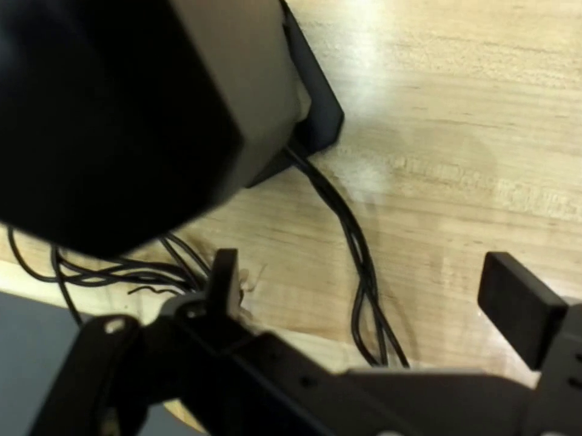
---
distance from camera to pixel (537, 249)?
The camera is separated from pixel (537, 249) by 203 mm.
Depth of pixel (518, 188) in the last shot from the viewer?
Relative to the camera, pixel (518, 188) in the last shot sits at a depth of 201 mm.
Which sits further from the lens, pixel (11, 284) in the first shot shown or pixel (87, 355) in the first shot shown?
Seen from the camera, of pixel (87, 355) in the first shot shown and pixel (11, 284) in the first shot shown the further one is pixel (11, 284) in the first shot shown.
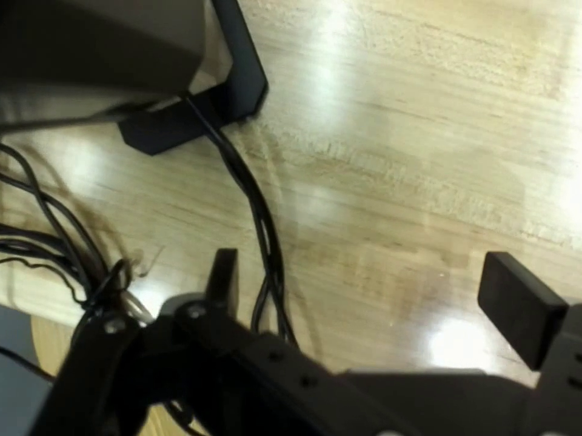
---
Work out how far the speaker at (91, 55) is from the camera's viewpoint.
The camera depth at the speaker at (91, 55) is 73 mm.
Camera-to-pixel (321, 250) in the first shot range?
Seen from the camera, pixel (321, 250) in the first shot lies at a depth of 219 mm.
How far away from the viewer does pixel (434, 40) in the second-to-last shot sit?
Seen from the camera, pixel (434, 40) in the second-to-last shot lies at a depth of 198 mm.
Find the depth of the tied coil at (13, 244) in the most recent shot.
The tied coil at (13, 244) in the most recent shot sits 198 mm from the camera.
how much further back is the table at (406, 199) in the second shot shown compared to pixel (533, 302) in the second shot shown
The extra depth of the table at (406, 199) in the second shot shown over pixel (533, 302) in the second shot shown is 55 mm.
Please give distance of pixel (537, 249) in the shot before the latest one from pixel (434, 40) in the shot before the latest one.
The Euclidean distance from pixel (537, 249) in the shot before the latest one to pixel (434, 40) in the shot before the latest one measures 104 mm.
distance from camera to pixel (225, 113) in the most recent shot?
In camera coordinates, pixel (225, 113) in the most recent shot has a depth of 184 mm.
